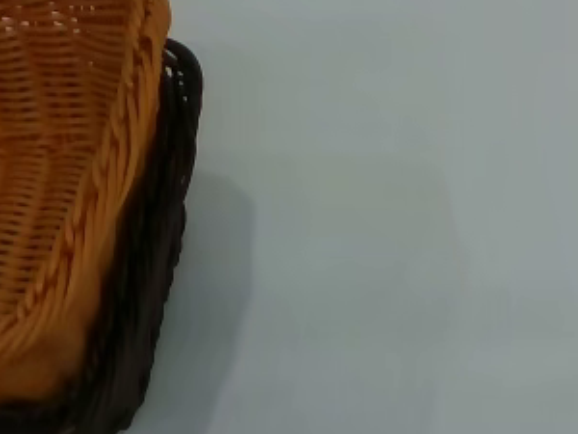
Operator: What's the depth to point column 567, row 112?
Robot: Around 22.7 inches.
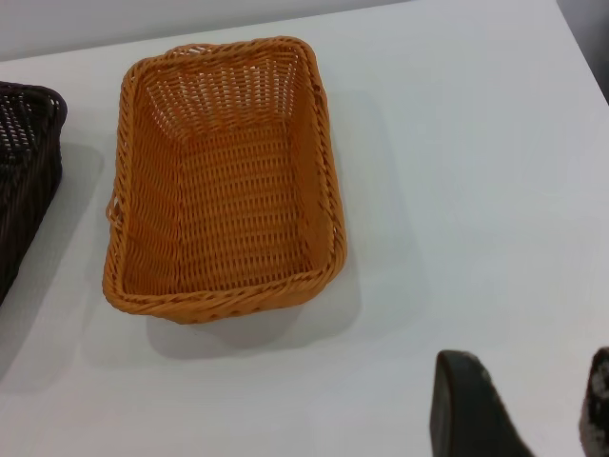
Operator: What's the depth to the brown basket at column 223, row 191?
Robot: Around 23.0 inches.
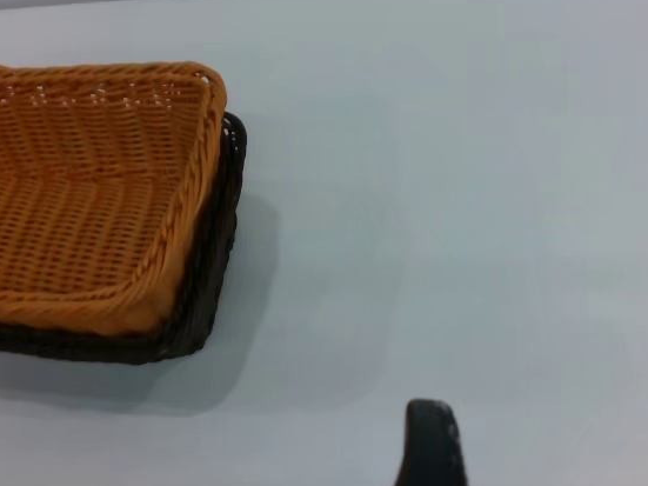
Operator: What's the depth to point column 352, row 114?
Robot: Around 24.2 inches.
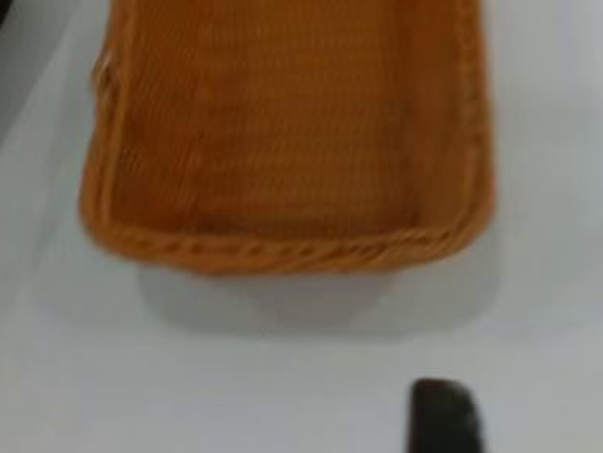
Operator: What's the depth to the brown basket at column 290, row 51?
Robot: Around 22.3 inches.
